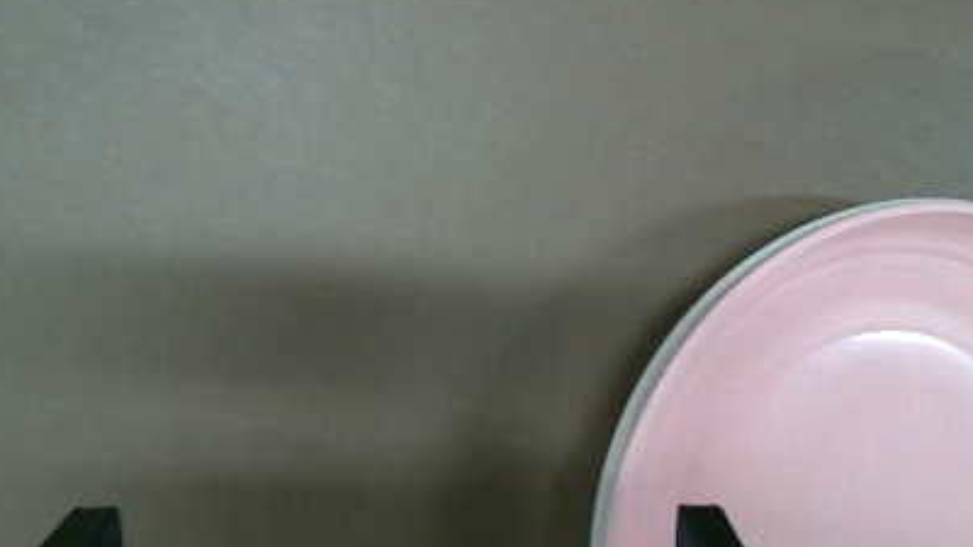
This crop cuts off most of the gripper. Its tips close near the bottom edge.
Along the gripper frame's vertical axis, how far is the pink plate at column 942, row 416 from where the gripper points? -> 2.5 centimeters down.
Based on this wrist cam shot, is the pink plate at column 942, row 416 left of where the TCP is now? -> No.
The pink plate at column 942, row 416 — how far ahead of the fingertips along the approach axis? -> 12.3 centimeters.
